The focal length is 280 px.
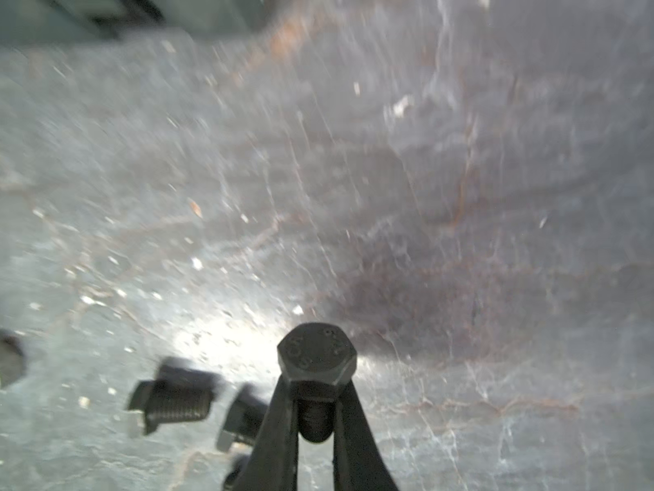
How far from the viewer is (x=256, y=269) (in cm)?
12.9

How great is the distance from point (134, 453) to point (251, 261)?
0.12 m

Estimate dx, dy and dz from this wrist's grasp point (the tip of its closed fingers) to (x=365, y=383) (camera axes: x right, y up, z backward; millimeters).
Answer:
(23, -13, -36)

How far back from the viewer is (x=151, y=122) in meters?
0.12

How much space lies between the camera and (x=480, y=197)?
0.381 ft

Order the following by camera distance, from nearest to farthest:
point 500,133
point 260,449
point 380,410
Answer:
1. point 260,449
2. point 500,133
3. point 380,410

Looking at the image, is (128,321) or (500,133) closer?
(500,133)

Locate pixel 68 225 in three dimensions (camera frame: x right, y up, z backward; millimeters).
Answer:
(-131, 9, -134)

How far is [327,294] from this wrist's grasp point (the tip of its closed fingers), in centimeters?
4.1

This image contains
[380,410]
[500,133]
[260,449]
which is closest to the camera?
[260,449]

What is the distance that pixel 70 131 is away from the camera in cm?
12.6

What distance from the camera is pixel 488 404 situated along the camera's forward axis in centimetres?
12.8

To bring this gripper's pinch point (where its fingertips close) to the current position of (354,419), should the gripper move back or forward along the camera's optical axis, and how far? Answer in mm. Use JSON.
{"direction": "back", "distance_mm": 23}

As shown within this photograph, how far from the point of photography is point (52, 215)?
0.438 ft

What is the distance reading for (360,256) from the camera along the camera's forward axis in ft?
0.41

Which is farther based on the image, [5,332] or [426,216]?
[5,332]

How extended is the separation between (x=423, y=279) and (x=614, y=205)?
0.256 feet

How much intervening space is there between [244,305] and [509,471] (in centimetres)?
14.1

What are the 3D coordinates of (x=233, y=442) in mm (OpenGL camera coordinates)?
(-42, -81, -122)

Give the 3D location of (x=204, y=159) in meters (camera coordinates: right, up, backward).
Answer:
(-0.057, 0.037, -0.123)

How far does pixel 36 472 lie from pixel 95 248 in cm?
13.4

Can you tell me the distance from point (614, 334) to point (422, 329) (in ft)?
0.25

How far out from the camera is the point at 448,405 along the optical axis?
130mm

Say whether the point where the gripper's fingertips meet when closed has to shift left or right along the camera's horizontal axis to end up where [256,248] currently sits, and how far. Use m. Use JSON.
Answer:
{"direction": "left", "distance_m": 0.028}

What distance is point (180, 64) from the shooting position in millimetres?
118

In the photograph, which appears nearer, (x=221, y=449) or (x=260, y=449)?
(x=260, y=449)

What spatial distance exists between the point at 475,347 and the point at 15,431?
25.3 cm
